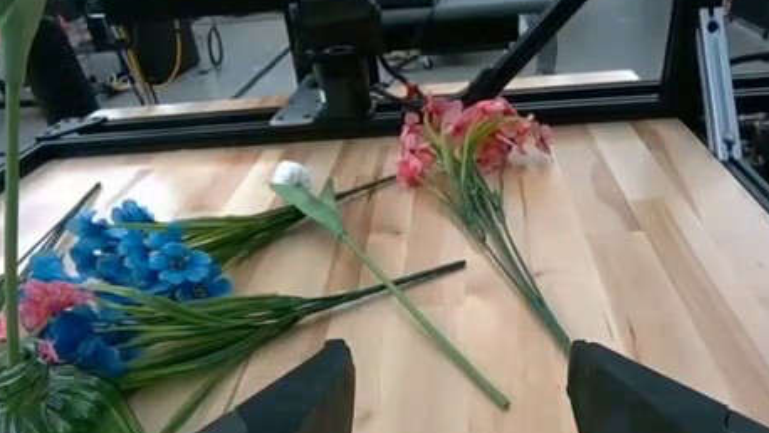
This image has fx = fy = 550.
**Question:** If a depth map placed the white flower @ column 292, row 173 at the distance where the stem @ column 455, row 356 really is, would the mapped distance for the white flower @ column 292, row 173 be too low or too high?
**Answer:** Too low.

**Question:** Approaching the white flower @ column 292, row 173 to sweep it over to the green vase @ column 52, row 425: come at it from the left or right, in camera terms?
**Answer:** Right.

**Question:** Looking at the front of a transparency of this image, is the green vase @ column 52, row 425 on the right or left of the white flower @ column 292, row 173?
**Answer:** Left.

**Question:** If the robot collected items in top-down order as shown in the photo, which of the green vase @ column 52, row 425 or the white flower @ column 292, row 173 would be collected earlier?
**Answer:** The white flower.

